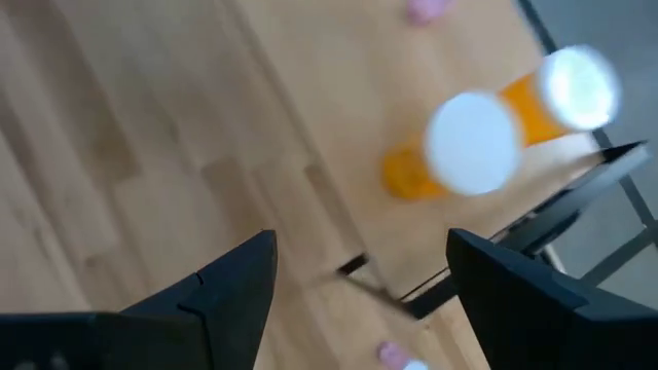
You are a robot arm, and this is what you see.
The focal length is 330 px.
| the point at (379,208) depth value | 20.4 centimeters |
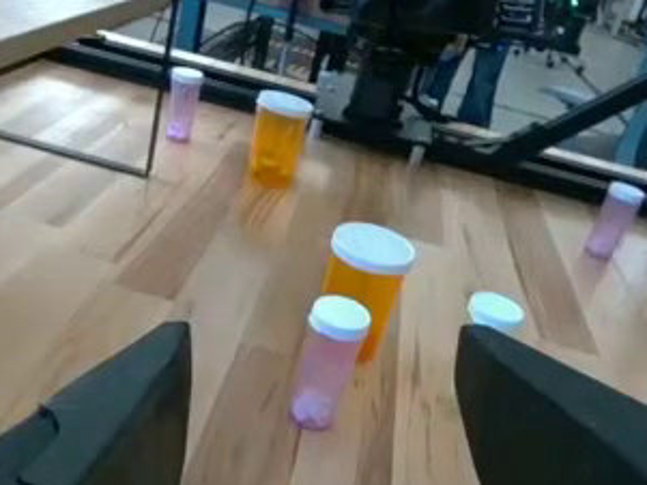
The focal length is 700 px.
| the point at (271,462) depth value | 31.0 centimeters |
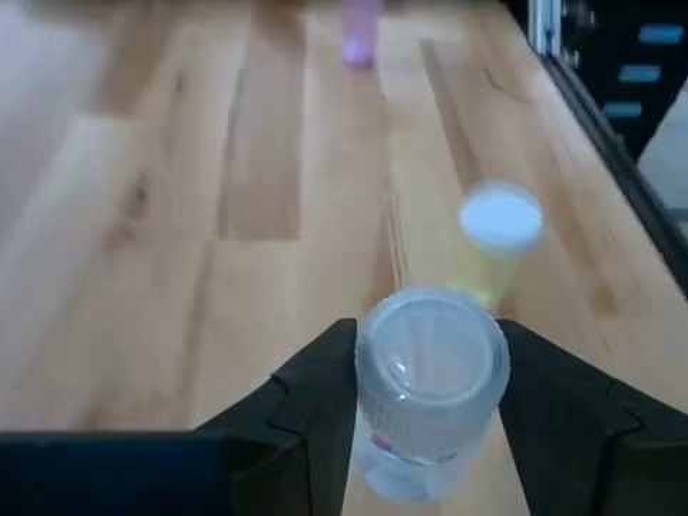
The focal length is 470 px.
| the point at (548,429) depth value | 7.3 centimeters |
